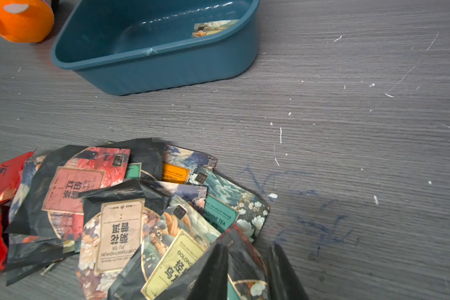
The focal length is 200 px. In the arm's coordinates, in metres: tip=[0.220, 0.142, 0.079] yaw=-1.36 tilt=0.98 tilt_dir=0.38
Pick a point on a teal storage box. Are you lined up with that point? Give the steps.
Teal storage box: at (161, 73)
Going straight down, the gripper lands at: (275, 254)
Error right in the picture ≈ -0.115 m
Error up in the picture ≈ 0.164 m
Picture right, in the arm's axes = (cos(yaw), sin(yaw)) = (cos(-1.36), sin(-1.36)) = (0.209, -0.978)
Picture up, in the arm's axes = (-sin(yaw), cos(yaw)) = (0.978, 0.209)
Move = error right · picture right + error up · picture up = -0.115 · (0.209, -0.978) + 0.164 · (0.978, 0.209) = (0.136, 0.147) m
Goal = tip + move = (0.220, 0.142) + (0.136, 0.147) = (0.356, 0.289) m
Length of the move = √(0.136² + 0.147²) = 0.200 m
Lined up (within 0.02 m)? 0.200 ≥ 0.02, so no
